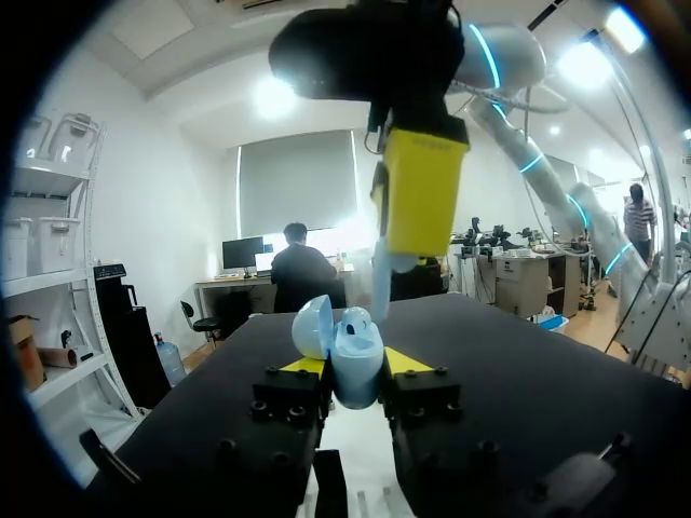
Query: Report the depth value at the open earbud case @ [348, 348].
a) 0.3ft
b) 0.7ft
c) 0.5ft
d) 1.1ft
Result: a
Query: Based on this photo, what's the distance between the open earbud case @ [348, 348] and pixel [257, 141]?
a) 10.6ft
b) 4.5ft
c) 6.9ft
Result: a
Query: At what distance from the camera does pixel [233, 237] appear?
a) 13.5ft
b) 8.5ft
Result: b
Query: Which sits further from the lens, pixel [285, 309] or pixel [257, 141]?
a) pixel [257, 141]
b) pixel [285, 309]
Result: a
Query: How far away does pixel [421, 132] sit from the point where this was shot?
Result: 0.2ft
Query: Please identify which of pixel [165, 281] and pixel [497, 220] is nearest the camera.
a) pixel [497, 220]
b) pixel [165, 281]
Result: b
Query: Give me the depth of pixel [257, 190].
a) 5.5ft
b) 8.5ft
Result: b
